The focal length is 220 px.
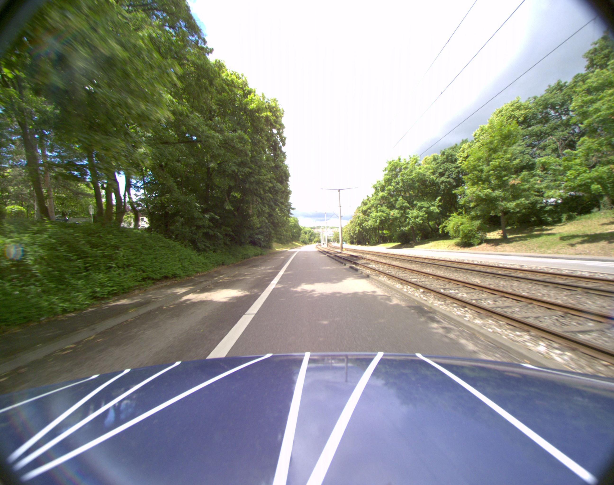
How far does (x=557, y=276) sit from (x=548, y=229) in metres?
22.9

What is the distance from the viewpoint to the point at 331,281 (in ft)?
29.3

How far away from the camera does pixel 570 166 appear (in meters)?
13.3

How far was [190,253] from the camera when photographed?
1153 cm

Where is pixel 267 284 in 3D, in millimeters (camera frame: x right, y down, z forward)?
(-1701, 1662, 9096)

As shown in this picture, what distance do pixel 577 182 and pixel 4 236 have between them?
1006 inches

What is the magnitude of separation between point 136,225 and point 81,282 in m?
7.74

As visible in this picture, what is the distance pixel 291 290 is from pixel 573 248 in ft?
62.8

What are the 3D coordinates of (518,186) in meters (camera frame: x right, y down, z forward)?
(17.42, -4.88, 17.89)

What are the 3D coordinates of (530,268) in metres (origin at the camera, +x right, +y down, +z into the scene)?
(9.46, 1.00, 9.16)

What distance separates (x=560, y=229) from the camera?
21699mm

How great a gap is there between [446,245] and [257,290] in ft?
87.0

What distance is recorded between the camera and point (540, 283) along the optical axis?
7.25 metres

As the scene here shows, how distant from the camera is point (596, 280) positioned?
684 centimetres

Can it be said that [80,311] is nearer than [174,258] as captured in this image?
Yes

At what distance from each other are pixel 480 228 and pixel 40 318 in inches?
1137

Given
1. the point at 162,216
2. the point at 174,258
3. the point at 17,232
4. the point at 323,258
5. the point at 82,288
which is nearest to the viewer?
the point at 82,288

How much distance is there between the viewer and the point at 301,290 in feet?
25.0

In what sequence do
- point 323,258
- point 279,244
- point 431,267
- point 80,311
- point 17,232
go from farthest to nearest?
point 279,244 → point 323,258 → point 431,267 → point 17,232 → point 80,311

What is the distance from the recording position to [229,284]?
9.37m

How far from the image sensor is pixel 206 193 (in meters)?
14.4

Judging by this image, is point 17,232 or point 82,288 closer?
point 82,288

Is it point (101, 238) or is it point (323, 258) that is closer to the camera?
point (101, 238)
